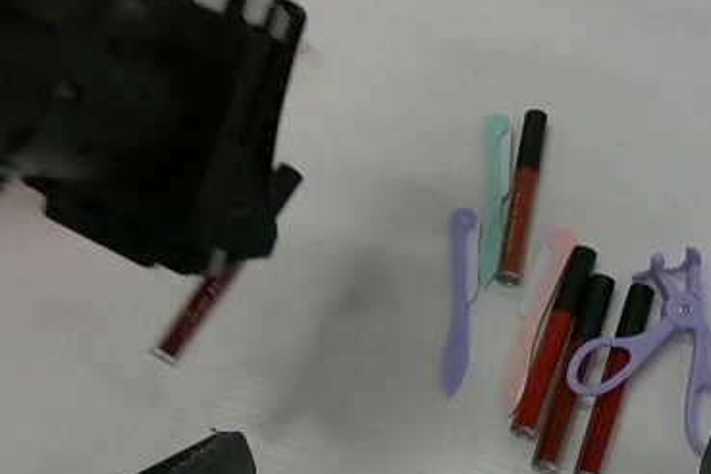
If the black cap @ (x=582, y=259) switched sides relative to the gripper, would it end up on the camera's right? no
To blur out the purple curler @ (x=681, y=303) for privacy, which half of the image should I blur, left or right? right
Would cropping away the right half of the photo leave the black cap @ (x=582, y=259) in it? no
